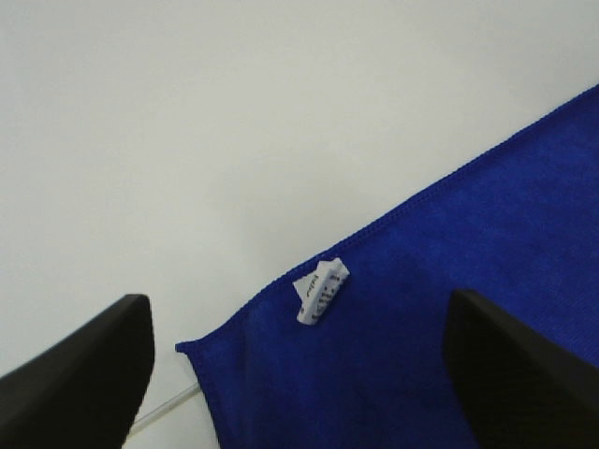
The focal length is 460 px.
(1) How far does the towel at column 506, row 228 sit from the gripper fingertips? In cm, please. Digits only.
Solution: 13.6
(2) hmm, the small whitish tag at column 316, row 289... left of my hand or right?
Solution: right
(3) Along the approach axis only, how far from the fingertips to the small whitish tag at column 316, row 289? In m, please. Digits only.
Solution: 0.087
